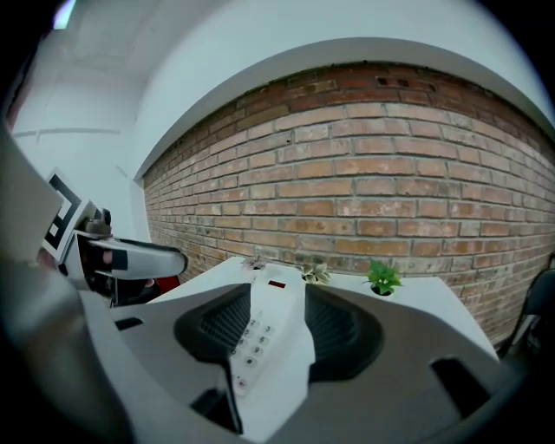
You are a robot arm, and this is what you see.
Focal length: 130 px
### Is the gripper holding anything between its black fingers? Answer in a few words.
No, it looks empty.

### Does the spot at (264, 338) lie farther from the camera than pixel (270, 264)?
no

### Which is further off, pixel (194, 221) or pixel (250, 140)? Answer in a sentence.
Pixel (194, 221) is more distant.

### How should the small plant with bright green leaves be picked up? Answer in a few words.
Gently by its dark base, not the leaves.

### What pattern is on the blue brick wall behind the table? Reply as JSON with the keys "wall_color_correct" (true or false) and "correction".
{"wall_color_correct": false, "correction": "The brick wall is reddish-brown, not blue; its bricks are laid in horizontal rows with pale mortar between them."}

